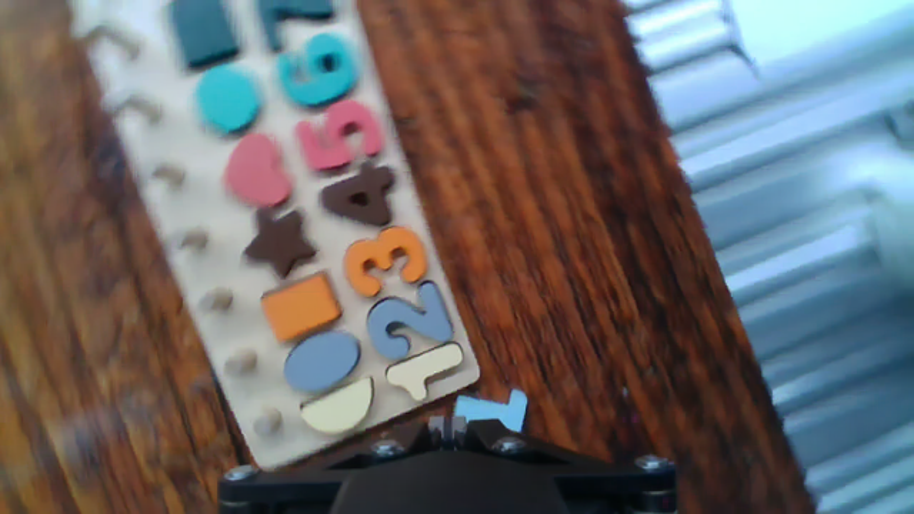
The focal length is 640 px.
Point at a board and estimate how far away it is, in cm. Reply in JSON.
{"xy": [173, 227], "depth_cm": 37.1}
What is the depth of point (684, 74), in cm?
39.3
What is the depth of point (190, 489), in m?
0.387
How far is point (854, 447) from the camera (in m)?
0.407
